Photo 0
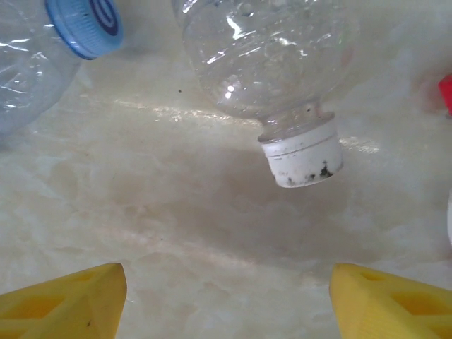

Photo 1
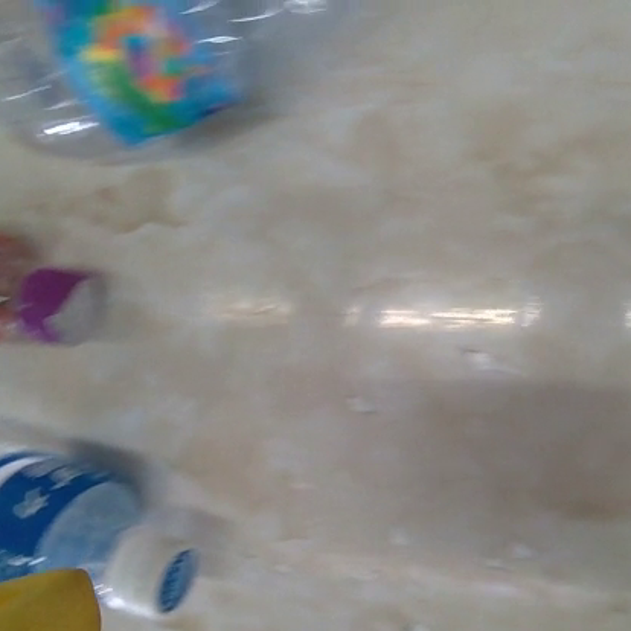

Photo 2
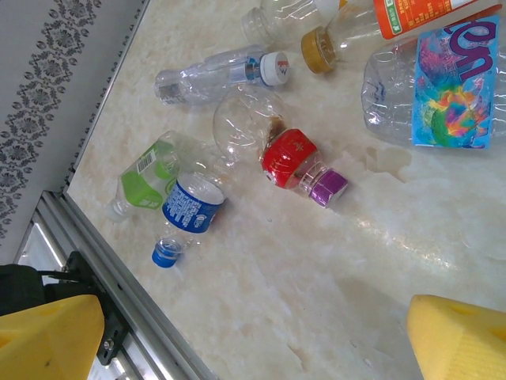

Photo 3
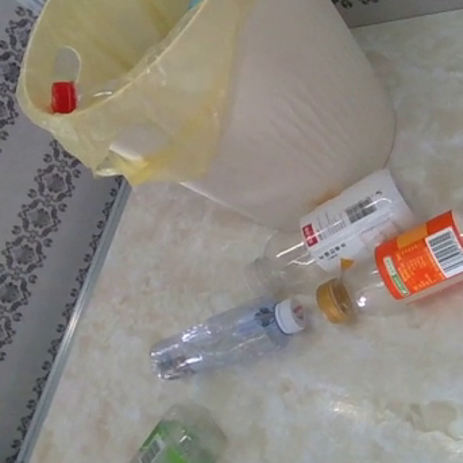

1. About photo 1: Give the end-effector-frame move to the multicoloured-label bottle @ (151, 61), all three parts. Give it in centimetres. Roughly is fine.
Left by 8 cm / up by 8 cm / forward by 15 cm.
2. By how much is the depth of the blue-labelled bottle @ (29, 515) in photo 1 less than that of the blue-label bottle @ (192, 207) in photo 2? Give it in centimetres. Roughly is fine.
10 cm.
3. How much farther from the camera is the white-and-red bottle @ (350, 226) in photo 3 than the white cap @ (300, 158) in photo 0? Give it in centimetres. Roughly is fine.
38 cm.
